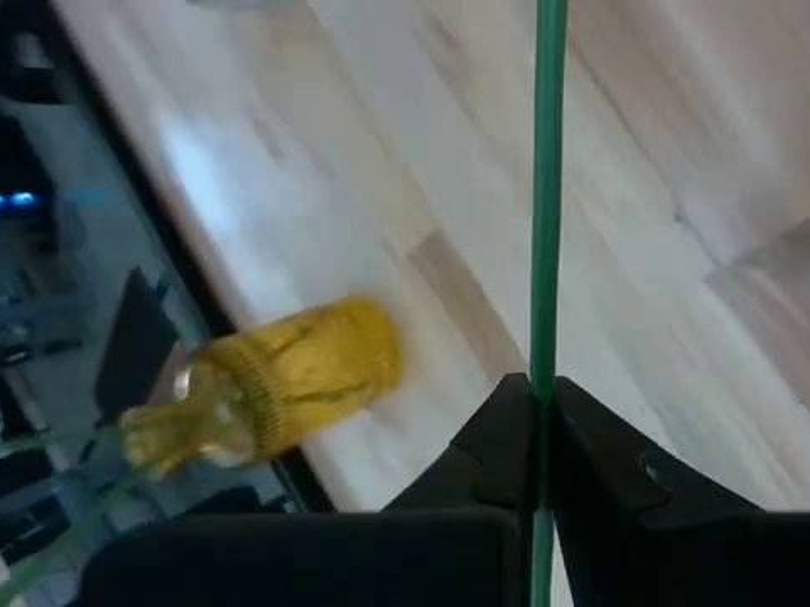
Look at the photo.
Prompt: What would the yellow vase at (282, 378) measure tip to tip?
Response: It comes to about 13.2 centimetres.

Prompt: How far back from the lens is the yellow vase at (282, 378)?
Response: Its depth is about 25.5 centimetres.

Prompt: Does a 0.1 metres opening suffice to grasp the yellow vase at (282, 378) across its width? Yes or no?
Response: yes

